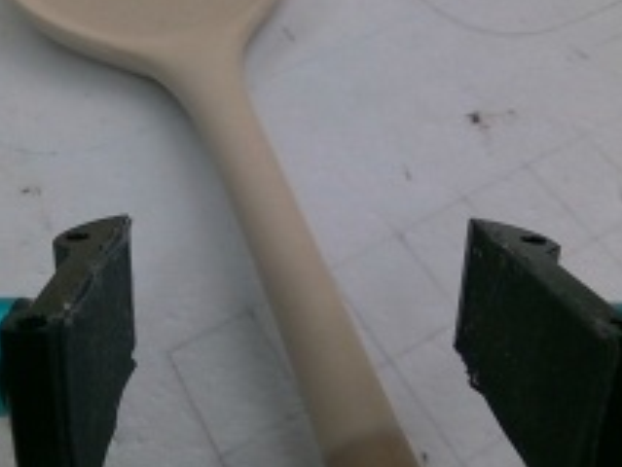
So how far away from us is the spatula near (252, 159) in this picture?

Roughly 14.2 cm.

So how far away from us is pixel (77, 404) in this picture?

Roughly 6.9 cm.

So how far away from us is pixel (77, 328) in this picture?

Roughly 6.9 cm.

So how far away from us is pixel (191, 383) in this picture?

Roughly 12.8 cm.

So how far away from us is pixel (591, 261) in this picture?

Roughly 15.3 cm.

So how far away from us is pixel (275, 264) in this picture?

Roughly 12.0 cm.

